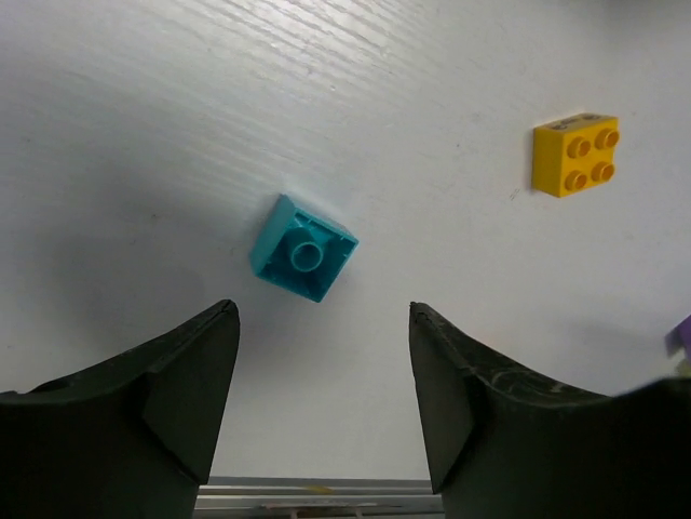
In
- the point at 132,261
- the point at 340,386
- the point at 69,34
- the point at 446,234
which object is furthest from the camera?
the point at 340,386

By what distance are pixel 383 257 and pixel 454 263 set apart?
42 millimetres

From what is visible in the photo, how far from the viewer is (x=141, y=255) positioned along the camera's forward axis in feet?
0.559

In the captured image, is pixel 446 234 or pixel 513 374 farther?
pixel 446 234

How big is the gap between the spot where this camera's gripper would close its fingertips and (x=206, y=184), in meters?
0.069

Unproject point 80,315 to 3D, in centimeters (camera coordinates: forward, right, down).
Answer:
(17.3, -10.6, 2.1)

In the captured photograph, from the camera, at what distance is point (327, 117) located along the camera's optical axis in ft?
0.561

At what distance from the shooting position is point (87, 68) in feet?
0.455

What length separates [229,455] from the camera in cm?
23.2

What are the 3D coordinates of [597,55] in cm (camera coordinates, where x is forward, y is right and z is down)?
(19.9, 12.4, -9.9)

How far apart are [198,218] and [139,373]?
0.099 m

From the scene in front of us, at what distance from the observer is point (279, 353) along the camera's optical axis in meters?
0.213

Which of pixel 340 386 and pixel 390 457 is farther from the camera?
pixel 390 457

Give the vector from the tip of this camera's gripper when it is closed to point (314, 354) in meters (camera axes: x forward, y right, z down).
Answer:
(0.071, -0.006, 0.030)

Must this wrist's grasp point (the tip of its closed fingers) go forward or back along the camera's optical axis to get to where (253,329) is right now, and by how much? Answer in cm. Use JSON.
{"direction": "forward", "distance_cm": 5.3}

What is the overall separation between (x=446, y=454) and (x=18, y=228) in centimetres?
16.1

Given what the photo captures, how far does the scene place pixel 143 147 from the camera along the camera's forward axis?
15.4cm

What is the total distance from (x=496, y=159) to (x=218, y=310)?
0.151 meters

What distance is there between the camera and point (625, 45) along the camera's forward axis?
0.661 feet

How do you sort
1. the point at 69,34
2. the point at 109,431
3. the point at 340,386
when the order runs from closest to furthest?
the point at 109,431 < the point at 69,34 < the point at 340,386

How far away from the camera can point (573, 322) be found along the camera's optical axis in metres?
0.280

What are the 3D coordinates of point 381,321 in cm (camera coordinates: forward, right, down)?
(22.6, 2.3, 3.1)

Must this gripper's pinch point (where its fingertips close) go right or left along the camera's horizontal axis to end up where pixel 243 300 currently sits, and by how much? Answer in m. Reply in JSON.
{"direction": "left", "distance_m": 0.038}

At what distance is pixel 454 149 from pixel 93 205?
0.503ft

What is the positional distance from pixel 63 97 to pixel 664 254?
0.344 m

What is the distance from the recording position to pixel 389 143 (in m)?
0.184
